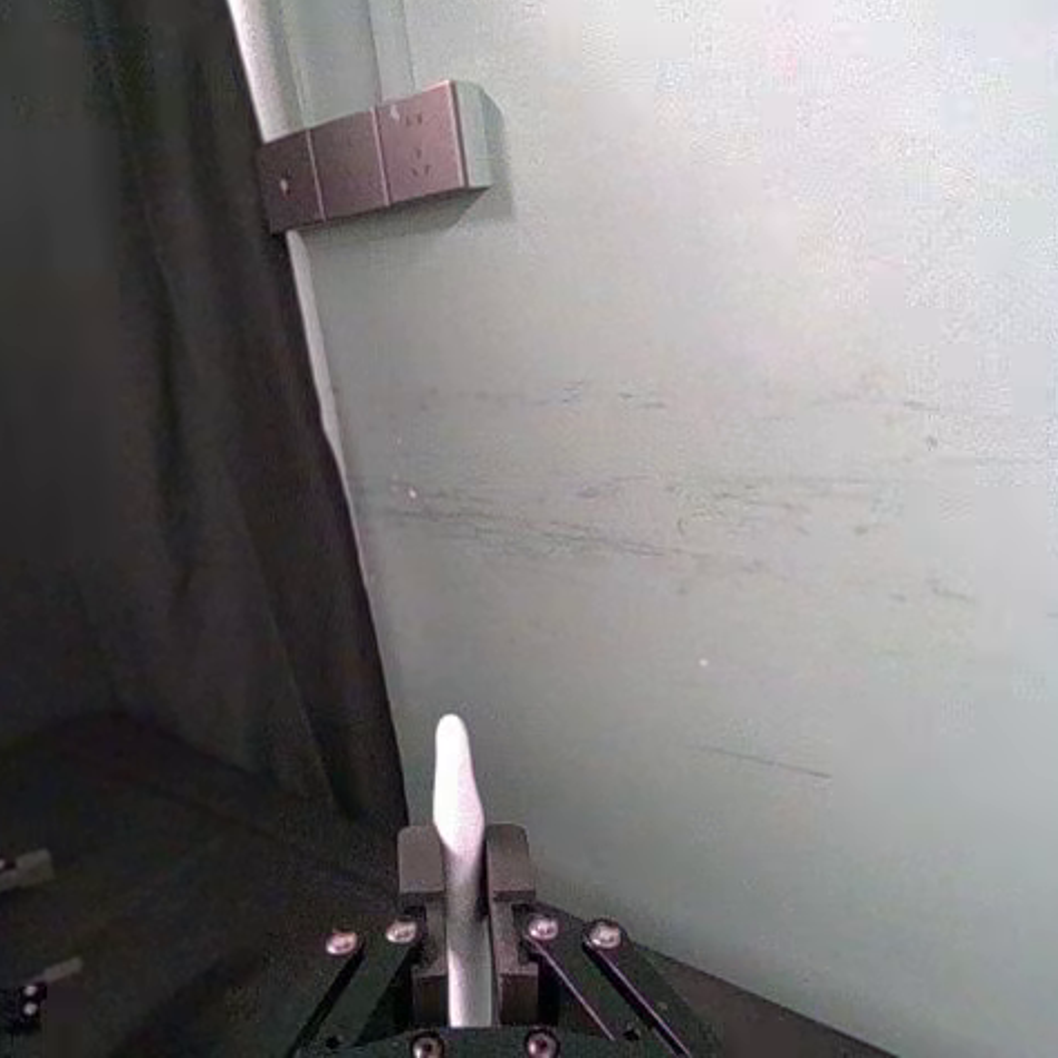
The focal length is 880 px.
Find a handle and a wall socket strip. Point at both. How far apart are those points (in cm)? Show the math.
Handle: at (460, 882), depth ≈ 14.8 cm
Wall socket strip: at (371, 155), depth ≈ 80.4 cm
Offset in the image plane ≈ 40.1 cm
Depth offset = 80.4 − 14.8 = 65.6 cm
Distance = √(offset in the image plane² + depth offset²) = √(40.1² + 65.6²) = 76.9 cm
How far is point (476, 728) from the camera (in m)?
1.013
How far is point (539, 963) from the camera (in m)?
0.131
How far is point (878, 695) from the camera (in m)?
0.698
